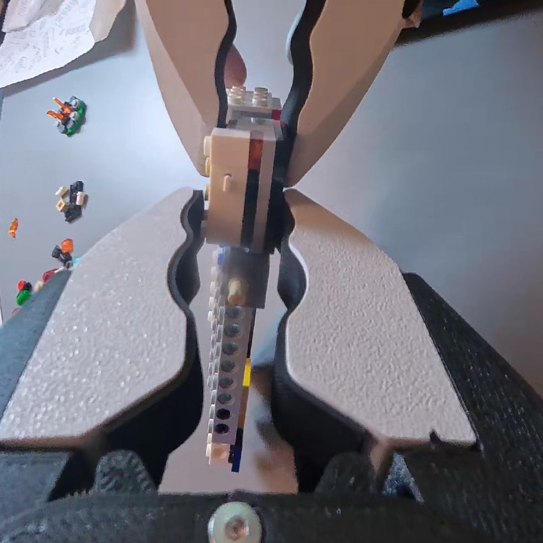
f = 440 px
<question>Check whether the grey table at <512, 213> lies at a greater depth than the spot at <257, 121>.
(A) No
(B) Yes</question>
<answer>B</answer>
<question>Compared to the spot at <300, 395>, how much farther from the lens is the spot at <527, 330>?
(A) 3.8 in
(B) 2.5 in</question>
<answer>A</answer>
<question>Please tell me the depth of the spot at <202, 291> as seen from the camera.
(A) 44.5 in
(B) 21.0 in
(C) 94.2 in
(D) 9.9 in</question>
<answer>D</answer>
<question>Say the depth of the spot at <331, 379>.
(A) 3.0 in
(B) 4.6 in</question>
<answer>A</answer>
